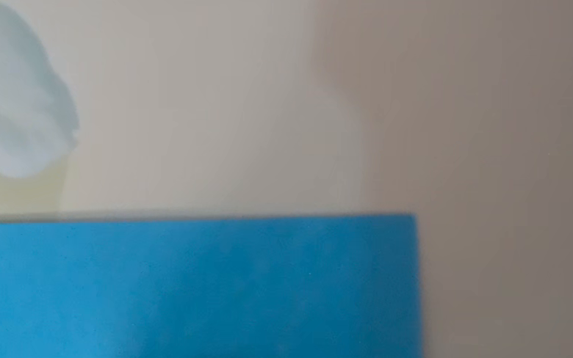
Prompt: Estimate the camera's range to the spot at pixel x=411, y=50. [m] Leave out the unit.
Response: 0.068

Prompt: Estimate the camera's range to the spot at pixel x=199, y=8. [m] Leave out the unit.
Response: 0.073

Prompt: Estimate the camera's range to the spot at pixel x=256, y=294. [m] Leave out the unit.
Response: 0.080

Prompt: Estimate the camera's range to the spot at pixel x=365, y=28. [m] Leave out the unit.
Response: 0.068

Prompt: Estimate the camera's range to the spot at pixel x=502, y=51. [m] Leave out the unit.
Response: 0.066

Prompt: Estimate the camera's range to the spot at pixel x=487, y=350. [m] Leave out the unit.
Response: 0.074

